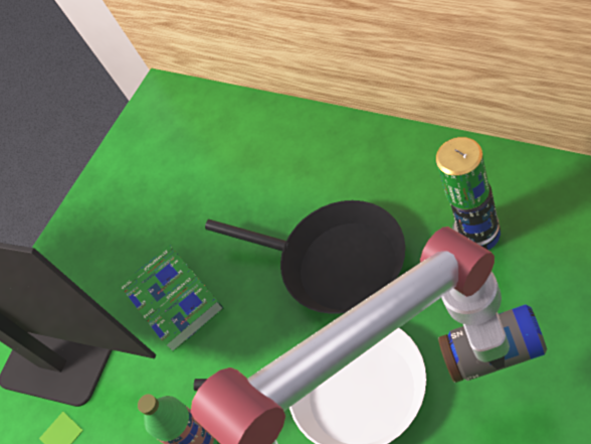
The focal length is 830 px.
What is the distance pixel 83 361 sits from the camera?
163.1 cm

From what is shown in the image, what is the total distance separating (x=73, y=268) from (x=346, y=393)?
681 mm

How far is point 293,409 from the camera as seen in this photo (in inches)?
55.43

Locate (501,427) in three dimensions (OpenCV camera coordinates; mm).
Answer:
(332, 331, 1322)

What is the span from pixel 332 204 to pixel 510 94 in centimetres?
39.2

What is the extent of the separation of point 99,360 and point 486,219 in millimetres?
785

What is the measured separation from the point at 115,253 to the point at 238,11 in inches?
22.03

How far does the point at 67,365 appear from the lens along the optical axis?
1.638 metres

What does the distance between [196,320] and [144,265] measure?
0.182 metres

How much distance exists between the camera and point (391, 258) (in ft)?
5.072

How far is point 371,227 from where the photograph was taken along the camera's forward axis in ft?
5.237

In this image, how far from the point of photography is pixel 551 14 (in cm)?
127.5

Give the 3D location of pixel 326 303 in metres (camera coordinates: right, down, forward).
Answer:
(0.057, 0.151, 1.539)

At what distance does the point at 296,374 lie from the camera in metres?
0.796

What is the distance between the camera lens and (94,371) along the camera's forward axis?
1.612m

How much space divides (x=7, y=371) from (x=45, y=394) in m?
0.113

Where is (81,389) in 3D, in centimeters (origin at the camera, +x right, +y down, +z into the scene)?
(-40.4, 31.7, 160.0)

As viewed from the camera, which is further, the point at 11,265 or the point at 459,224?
the point at 459,224

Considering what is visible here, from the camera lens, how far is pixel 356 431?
139.1 centimetres
